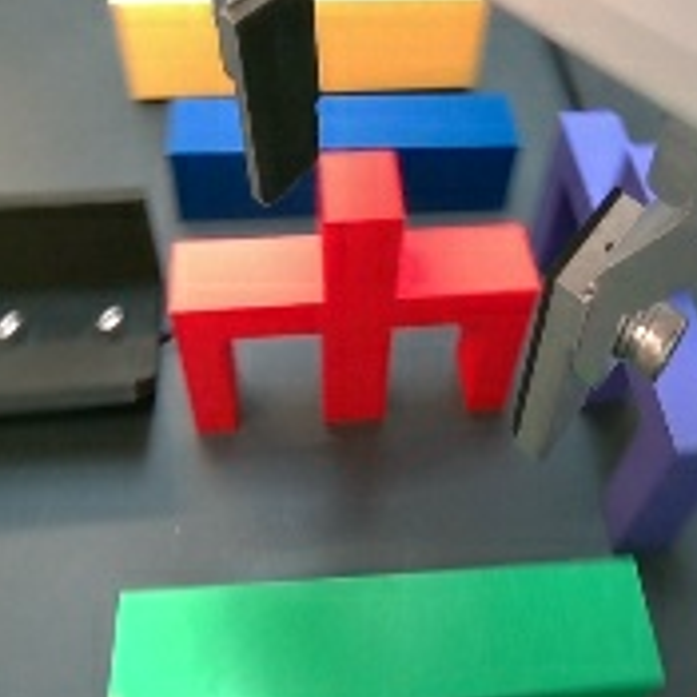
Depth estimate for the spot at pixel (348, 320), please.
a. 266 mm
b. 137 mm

a. 266 mm

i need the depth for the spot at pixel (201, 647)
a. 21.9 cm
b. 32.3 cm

a. 21.9 cm

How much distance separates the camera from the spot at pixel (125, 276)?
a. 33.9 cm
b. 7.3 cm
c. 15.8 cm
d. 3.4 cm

a. 33.9 cm

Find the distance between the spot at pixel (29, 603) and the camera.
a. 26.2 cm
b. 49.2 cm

a. 26.2 cm

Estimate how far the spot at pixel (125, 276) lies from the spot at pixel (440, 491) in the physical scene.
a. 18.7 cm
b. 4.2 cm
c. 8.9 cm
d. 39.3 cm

a. 18.7 cm

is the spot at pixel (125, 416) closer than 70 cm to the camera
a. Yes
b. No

a. Yes

